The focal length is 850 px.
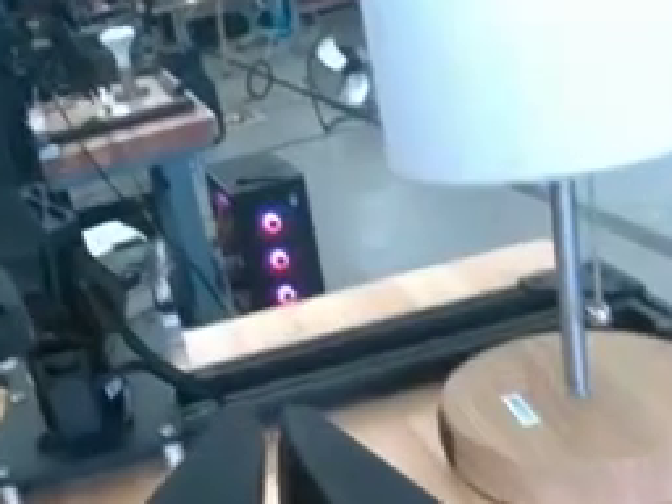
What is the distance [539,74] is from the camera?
0.36 m

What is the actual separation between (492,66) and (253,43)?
170.78 inches

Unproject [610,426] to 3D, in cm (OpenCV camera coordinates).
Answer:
(13.3, 8.7, 44.3)

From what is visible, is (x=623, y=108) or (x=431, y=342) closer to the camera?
(x=623, y=108)

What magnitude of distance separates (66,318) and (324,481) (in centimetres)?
45.7

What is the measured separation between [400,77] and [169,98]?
5.854 feet

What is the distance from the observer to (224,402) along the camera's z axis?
564 millimetres

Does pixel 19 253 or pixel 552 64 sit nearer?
pixel 552 64

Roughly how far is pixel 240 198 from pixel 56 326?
2.14m

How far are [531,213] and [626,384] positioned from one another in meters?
2.74

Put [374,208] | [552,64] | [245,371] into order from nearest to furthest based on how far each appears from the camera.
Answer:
[552,64], [245,371], [374,208]

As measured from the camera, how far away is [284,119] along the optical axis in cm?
467.5

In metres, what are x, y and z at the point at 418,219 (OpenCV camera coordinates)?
(0.296, -0.119, 3.356)

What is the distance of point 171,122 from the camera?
6.192ft

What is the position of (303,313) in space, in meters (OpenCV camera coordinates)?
(-0.029, 0.051, 0.699)

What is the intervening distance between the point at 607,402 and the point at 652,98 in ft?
0.56

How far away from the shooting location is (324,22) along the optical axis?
469.1 centimetres

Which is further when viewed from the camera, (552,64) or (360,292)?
(360,292)

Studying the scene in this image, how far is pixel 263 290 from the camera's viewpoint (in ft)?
8.90

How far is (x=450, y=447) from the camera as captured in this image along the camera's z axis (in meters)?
0.47

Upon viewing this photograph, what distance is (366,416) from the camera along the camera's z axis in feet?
1.80

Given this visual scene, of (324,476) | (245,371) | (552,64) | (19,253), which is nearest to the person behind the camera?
(324,476)

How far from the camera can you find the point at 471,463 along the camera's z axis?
454mm
